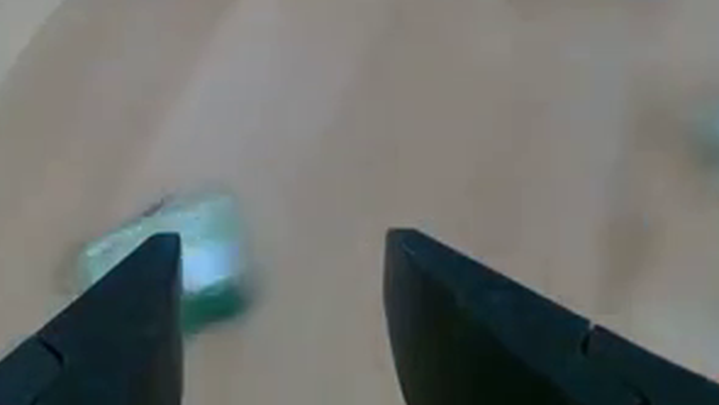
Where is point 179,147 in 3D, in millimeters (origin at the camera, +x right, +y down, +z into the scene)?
(-53, -16, 226)

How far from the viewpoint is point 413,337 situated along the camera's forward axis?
9.9 cm

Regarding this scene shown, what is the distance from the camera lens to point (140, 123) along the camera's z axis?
224 mm

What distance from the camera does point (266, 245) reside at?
22.5cm

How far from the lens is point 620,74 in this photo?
30.1 cm

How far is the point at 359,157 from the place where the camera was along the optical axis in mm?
248

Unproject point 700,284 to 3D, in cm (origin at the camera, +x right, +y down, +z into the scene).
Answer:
(10.5, 2.4, 27.7)

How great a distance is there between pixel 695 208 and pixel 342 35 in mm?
131

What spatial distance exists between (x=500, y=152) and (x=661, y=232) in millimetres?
58

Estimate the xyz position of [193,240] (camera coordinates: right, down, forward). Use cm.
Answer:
(-4.5, 1.0, 21.2)

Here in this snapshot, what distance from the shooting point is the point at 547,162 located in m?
0.274

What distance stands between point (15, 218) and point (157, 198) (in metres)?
0.039

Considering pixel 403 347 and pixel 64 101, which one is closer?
pixel 403 347

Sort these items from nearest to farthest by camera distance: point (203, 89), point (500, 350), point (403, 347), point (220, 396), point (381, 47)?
point (500, 350), point (403, 347), point (220, 396), point (203, 89), point (381, 47)

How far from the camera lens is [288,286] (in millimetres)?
223

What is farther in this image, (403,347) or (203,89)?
(203,89)

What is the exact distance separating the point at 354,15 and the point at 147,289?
7.84 inches

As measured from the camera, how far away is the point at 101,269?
0.660 ft

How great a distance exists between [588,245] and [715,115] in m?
0.084

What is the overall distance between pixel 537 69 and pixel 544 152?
33 millimetres

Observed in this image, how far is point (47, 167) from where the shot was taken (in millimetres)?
209

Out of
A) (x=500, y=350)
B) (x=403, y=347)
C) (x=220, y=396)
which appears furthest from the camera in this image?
(x=220, y=396)

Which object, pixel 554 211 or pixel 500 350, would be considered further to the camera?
pixel 554 211
